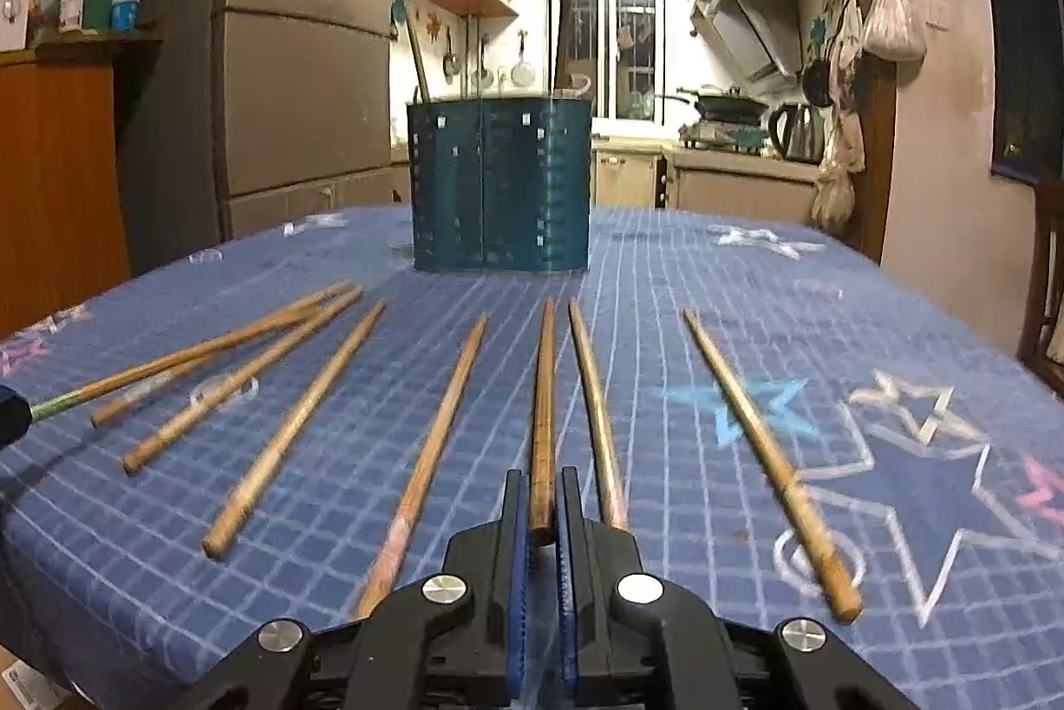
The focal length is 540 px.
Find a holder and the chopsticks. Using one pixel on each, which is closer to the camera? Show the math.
Holder: pixel (501, 181), depth ≈ 38.8 cm
Chopsticks: pixel (297, 425), depth ≈ 19.5 cm
Depths: 19.5 < 38.8
Closer: chopsticks
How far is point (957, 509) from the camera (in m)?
0.137
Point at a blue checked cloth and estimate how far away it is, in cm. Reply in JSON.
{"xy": [929, 621], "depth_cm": 9.9}
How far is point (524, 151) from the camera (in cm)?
37.6
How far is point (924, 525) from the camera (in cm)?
13.3
